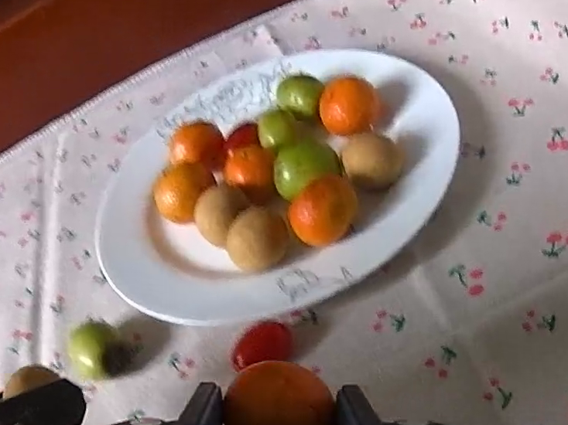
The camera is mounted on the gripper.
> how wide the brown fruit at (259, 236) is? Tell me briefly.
2.8 centimeters
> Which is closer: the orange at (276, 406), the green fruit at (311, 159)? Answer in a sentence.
The closer one is the orange.
